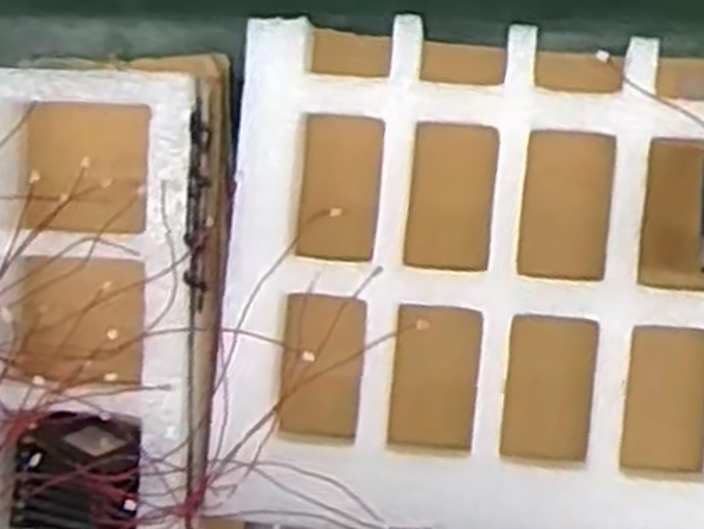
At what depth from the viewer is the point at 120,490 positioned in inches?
13.13

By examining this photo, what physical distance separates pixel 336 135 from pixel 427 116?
0.126 feet

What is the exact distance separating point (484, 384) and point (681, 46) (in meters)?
0.125

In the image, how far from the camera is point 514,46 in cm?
32.4

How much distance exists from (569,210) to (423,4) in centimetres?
8.3

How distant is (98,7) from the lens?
36.2 centimetres

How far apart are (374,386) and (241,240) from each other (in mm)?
60

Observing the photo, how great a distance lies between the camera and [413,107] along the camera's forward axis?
1.066ft

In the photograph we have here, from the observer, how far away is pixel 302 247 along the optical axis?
0.353 meters

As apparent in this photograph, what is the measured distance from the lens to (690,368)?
0.330 meters

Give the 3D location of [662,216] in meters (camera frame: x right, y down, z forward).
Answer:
(0.093, -0.014, 0.326)

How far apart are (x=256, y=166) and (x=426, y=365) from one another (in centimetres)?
8.4

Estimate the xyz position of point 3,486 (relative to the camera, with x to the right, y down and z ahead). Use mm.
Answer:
(-108, 69, 340)

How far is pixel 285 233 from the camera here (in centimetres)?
33.8

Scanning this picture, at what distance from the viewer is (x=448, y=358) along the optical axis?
0.354 metres

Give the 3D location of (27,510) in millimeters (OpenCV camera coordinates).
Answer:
(-101, 76, 343)

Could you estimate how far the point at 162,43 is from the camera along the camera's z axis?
0.363 metres

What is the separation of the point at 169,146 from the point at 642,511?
17.7cm
